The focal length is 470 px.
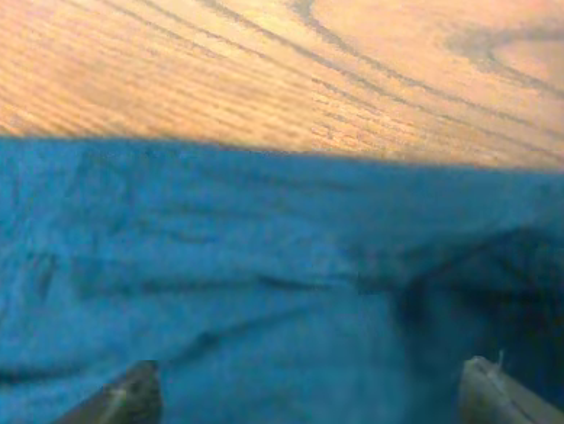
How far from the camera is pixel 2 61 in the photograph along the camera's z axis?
0.32 m

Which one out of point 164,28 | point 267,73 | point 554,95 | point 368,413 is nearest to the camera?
point 368,413

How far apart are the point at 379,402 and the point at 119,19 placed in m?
0.28

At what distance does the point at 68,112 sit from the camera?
292mm

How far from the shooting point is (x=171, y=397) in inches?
8.33

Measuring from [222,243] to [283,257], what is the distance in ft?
0.11

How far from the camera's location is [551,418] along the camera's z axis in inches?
2.72

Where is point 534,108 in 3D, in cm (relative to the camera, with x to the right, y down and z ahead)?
(12.6, -5.2, 22.8)

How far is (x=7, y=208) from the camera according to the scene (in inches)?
10.64

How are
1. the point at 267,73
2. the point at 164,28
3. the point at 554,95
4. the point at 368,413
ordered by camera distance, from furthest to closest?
the point at 164,28
the point at 267,73
the point at 554,95
the point at 368,413

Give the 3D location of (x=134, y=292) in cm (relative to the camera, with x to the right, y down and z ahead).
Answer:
(-7.3, 4.0, 23.6)

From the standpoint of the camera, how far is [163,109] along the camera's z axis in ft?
0.91

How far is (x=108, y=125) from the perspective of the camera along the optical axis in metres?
0.28

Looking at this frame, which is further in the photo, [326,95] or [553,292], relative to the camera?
[326,95]

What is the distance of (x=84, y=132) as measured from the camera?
28.3 centimetres

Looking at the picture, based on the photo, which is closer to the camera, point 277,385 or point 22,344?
point 277,385

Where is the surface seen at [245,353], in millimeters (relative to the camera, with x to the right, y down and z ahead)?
(-16, 64, 212)

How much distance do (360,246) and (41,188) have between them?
0.18 m

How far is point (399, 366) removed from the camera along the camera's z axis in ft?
0.64

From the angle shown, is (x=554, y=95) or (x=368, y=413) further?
(x=554, y=95)

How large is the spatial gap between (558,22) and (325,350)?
209 mm

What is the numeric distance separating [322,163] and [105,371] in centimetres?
14.6

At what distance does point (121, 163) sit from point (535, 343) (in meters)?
0.23
